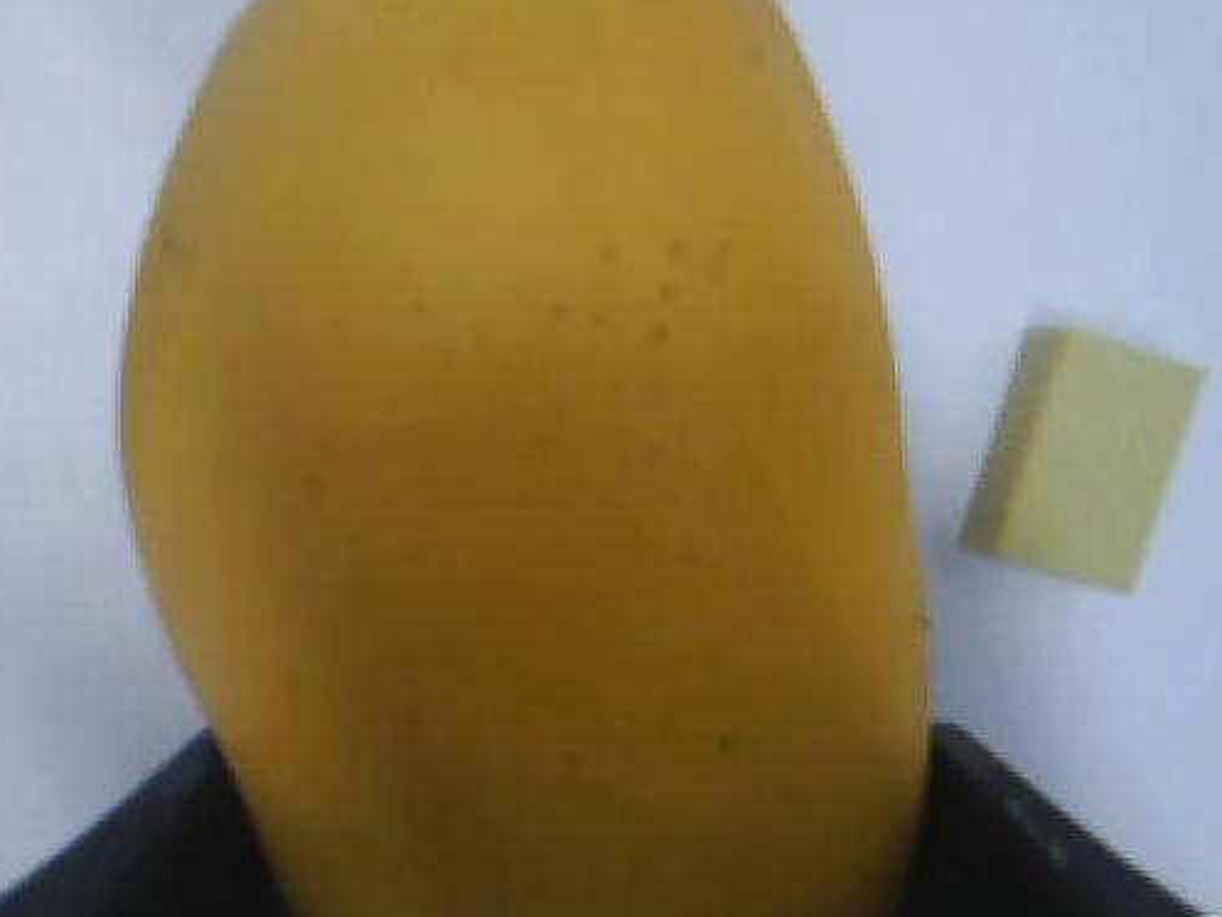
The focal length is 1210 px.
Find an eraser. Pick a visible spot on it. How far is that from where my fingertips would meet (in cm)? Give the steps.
Where the fingertips would meet: at (578, 804), depth ≈ 12.0 cm
Eraser: at (1085, 456), depth ≈ 16.4 cm
Forward = object depth - fingertip depth = 16.4 - 12.0 = 4.4 cm
Right of the fingertips ≈ 6.9 cm
Down from the fingertips ≈ -3.6 cm
Total distance = √(forward² + right² + down²) = √(4.4² + 6.9² + (-3.6)²) = 8.9 cm
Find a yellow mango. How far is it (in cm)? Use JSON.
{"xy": [520, 505], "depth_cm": 7.5}
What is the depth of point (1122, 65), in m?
0.168
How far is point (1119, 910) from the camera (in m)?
0.083
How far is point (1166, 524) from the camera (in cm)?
17.9
